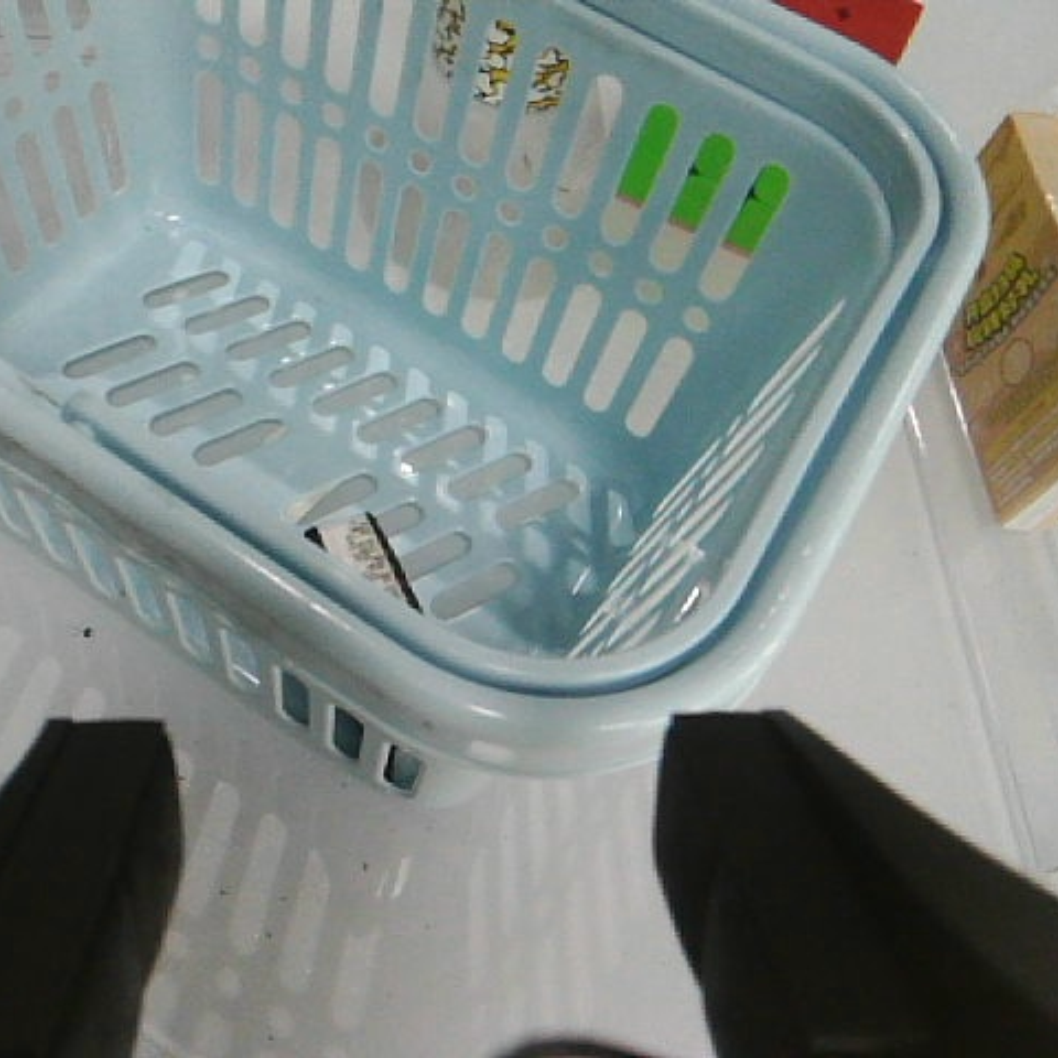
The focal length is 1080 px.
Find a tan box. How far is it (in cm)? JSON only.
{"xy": [1026, 351], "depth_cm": 43.6}
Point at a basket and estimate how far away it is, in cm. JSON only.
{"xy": [569, 287], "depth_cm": 39.3}
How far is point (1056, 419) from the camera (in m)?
0.417
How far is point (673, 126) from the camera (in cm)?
33.3
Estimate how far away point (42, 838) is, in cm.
9.1
